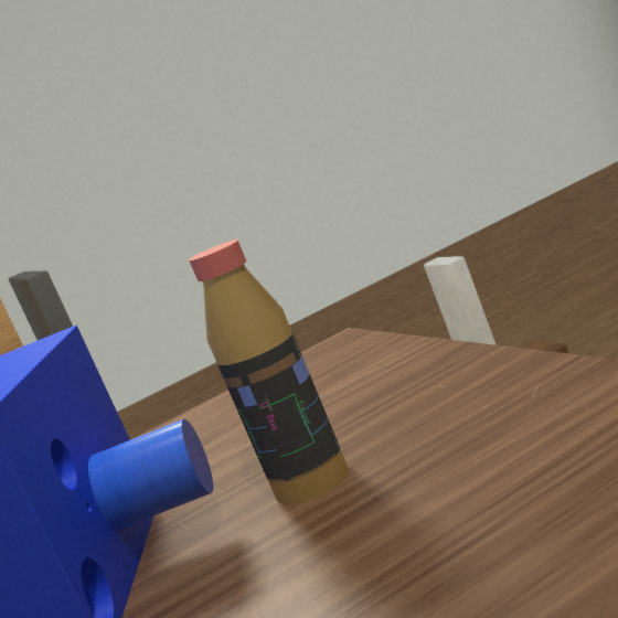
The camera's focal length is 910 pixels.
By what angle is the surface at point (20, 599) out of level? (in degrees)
90 degrees
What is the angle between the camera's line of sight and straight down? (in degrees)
79 degrees
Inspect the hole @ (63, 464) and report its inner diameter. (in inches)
1.1 inches
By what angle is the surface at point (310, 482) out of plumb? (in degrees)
0 degrees
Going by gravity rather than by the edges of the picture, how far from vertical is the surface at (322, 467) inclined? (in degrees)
1 degree
